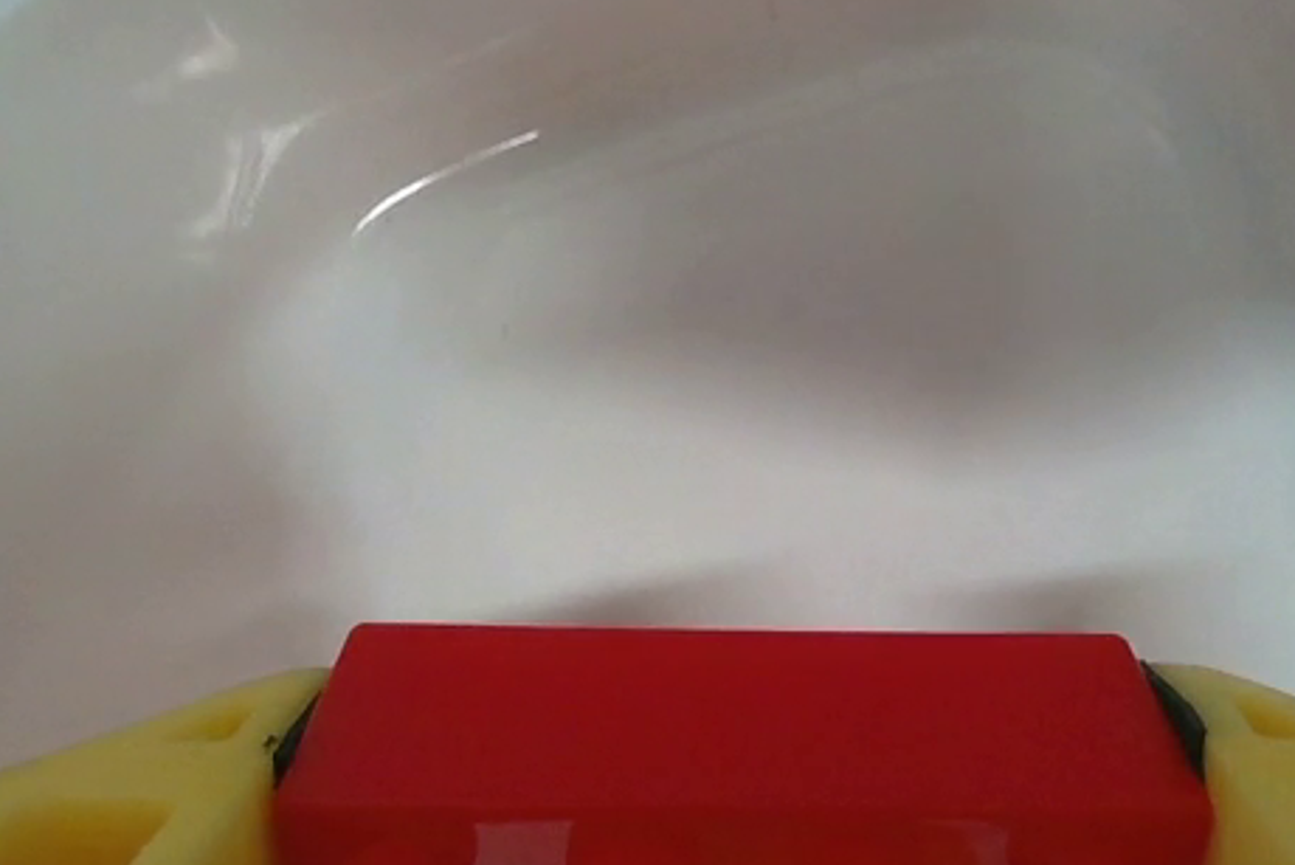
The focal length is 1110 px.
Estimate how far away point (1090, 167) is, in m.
0.13
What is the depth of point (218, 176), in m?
0.12
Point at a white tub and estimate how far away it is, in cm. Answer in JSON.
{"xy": [826, 128], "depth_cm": 14.0}
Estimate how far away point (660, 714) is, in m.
0.08
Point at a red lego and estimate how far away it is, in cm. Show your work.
Pixel: (519, 804)
Endpoints: (277, 803), (1206, 803)
Span in pixels = 1206 − 277 = 929 px
True span ≈ 6.1 cm
Depth = focal length × true span / span in pixels = 1110 × 6.1 / 929 = 7.3 cm
